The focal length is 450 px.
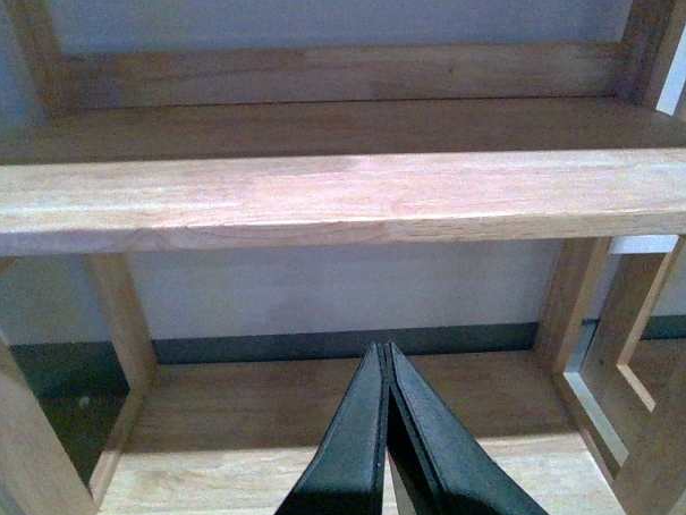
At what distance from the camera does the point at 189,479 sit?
1.882 feet

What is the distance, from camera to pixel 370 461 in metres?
0.066

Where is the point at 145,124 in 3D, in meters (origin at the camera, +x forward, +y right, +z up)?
(0.454, -0.200, 0.135)

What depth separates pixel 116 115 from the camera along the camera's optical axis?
1.586ft

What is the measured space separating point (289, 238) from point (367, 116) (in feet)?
0.776

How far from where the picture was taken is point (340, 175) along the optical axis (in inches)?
12.99

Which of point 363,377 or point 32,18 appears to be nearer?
point 363,377

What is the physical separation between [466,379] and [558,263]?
223 mm

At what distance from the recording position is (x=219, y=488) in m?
0.563

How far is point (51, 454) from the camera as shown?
45.9 cm

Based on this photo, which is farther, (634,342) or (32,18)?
(634,342)

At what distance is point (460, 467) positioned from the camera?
65 mm

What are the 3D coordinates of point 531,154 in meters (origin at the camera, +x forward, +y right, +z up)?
(0.362, 0.152, 0.083)

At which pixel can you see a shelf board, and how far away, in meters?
[343,197], 0.297 meters

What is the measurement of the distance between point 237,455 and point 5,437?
0.284m

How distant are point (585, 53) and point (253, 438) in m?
0.630

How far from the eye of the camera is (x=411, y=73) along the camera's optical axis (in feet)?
1.640

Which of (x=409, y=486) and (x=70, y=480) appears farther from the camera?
(x=70, y=480)
